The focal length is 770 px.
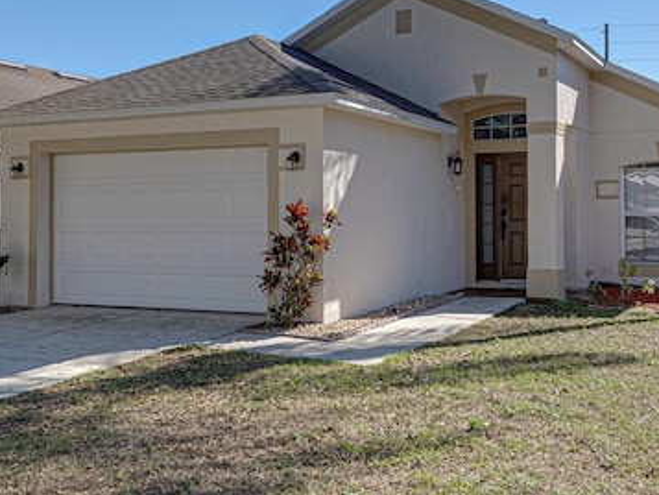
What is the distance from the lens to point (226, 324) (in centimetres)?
1039

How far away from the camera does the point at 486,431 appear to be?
5643 mm

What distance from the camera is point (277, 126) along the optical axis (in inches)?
400

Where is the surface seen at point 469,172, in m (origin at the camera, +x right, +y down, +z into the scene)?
(2.66, -1.42, 14.32)

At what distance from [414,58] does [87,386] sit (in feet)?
28.1

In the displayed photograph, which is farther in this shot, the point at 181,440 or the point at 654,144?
the point at 654,144

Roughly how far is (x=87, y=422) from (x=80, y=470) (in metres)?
1.08

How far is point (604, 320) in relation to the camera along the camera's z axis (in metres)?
10.7

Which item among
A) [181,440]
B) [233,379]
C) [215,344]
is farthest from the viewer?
[215,344]

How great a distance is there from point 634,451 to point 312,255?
5.28 metres

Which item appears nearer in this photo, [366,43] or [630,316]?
[630,316]

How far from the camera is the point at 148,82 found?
39.0ft

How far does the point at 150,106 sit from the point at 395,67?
4.89 meters

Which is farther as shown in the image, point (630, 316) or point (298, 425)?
point (630, 316)

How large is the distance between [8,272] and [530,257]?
27.5 feet

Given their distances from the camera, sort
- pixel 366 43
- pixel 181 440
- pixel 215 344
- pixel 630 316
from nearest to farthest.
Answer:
1. pixel 181 440
2. pixel 215 344
3. pixel 630 316
4. pixel 366 43

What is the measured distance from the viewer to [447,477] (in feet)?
15.7

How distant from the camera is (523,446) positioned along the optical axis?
17.4 feet

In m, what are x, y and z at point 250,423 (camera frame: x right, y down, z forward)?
(-0.60, 1.33, 5.99)

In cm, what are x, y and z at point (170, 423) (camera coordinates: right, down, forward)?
(-121, 134, 604)

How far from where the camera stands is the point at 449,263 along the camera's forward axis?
45.6 feet

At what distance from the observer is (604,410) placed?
20.1ft

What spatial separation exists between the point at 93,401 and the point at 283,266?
141 inches
